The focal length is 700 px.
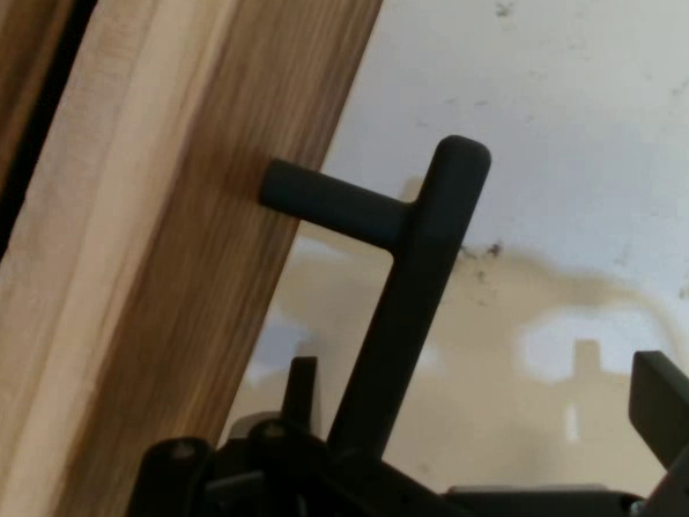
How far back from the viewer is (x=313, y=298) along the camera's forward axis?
0.857 feet

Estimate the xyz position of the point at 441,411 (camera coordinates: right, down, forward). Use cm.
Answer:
(3.4, 5.5, 25.1)

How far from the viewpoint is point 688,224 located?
241mm

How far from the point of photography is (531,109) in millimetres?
252

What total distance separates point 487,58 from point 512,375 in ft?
0.376

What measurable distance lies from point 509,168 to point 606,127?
0.036 meters

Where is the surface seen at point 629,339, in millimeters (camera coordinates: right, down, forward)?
(98, 28, 242)

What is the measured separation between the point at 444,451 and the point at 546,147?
11.4 cm

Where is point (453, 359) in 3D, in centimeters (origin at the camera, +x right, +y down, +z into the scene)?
(3.9, 3.6, 25.1)

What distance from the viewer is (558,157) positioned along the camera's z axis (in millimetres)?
249

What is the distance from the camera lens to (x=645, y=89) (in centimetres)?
24.5

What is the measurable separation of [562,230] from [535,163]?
2.6 centimetres

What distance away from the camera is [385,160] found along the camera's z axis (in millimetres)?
259

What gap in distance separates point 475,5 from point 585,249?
9.7 centimetres

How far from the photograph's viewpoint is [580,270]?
9.67 inches

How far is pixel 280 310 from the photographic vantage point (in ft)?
0.862

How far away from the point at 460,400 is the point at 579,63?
0.127m

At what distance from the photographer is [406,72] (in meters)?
0.260
